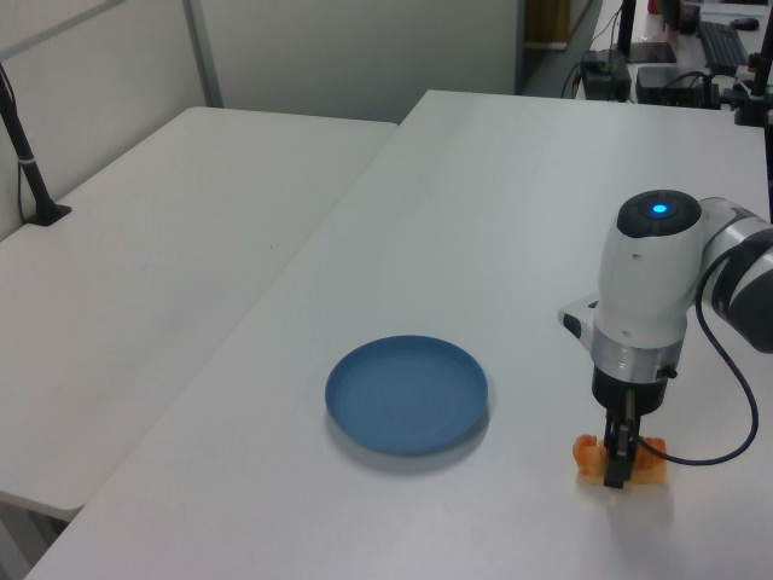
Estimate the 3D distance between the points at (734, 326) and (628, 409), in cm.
14.0
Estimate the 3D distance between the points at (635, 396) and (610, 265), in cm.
15.7
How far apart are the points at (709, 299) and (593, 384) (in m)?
0.157
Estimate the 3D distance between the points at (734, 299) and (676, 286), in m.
0.054
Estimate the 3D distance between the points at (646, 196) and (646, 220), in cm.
3.6
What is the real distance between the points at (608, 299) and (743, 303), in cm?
11.5
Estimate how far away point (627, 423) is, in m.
0.772
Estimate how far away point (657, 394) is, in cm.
75.4
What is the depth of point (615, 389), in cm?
75.2
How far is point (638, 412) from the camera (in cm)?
76.1
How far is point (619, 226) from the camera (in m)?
0.663
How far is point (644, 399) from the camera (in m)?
0.750
